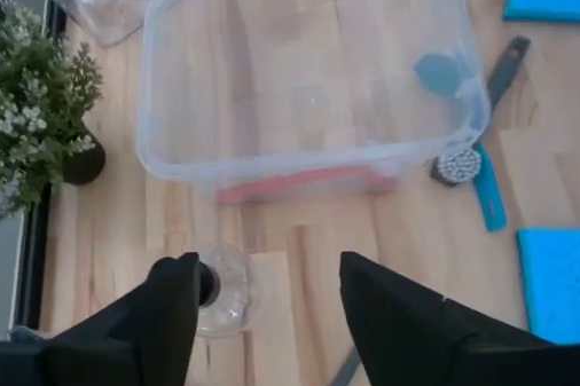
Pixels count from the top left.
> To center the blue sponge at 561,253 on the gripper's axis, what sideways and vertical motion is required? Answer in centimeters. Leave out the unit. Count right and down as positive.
(28.0, 9.7)
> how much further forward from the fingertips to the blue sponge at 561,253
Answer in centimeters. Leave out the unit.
20.2
